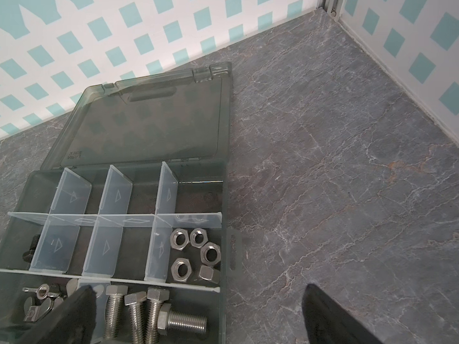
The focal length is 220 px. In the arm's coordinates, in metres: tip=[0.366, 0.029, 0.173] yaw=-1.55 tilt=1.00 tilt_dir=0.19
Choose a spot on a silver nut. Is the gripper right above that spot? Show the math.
Silver nut: at (211, 248)
Where the gripper would land: (235, 303)
Offset right in the image ≈ -0.022 m
Offset up in the image ≈ 0.054 m
Image right, in the arm's axes = (cos(yaw), sin(yaw)) = (cos(-1.55), sin(-1.55)) = (0.021, -1.000)
Image up, in the arm's axes = (-sin(yaw), cos(yaw)) = (1.000, 0.021)
Move = offset right · image right + offset up · image up = -0.022 · (0.021, -1.000) + 0.054 · (1.000, 0.021) = (0.054, 0.023) m
New position = tip + move = (0.366, 0.029) + (0.054, 0.023) = (0.420, 0.052) m
Length of the move = √(0.054² + 0.023²) = 0.059 m
Lined up (within 0.02 m)? 0.059 ≥ 0.02, so no
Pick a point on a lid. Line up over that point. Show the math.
Lid: at (156, 118)
Where the gripper would land: (235, 303)
Offset right in the image ≈ -0.110 m
Offset up in the image ≈ 0.266 m
Image right, in the arm's axes = (cos(yaw), sin(yaw)) = (cos(-1.55), sin(-1.55)) = (0.021, -1.000)
Image up, in the arm's axes = (-sin(yaw), cos(yaw)) = (1.000, 0.021)
Move = offset right · image right + offset up · image up = -0.110 · (0.021, -1.000) + 0.266 · (1.000, 0.021) = (0.264, 0.116) m
New position = tip + move = (0.366, 0.029) + (0.264, 0.116) = (0.630, 0.145) m
Length of the move = √(0.264² + 0.116²) = 0.288 m
Lined up before the move (within 0.02 m)? 0.288 ≥ 0.02, so no
